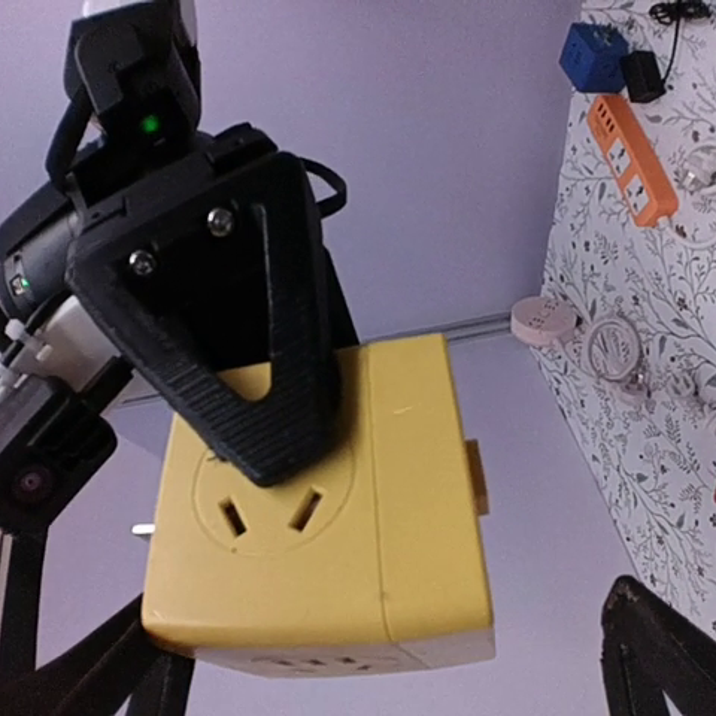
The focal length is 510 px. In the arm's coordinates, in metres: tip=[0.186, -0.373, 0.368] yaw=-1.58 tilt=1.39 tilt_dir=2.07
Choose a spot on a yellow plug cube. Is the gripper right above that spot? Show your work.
Yellow plug cube: at (370, 522)
Spot straight below the gripper: right of the image
Error right in the image ≈ -0.012 m
Error up in the image ≈ 0.026 m
Image right, in the arm's axes = (cos(yaw), sin(yaw)) = (cos(-1.58), sin(-1.58)) = (-0.009, -1.000)
Image up, in the arm's axes = (-sin(yaw), cos(yaw)) = (1.000, -0.009)
Move = error right · image right + error up · image up = -0.012 · (-0.009, -1.000) + 0.026 · (1.000, -0.009) = (0.026, 0.012) m
New position = tip + move = (0.186, -0.373) + (0.026, 0.012) = (0.212, -0.361) m
Distance to move = √(0.026² + 0.012²) = 0.029 m
Lined up (within 0.02 m)? 0.029 ≥ 0.02, so no
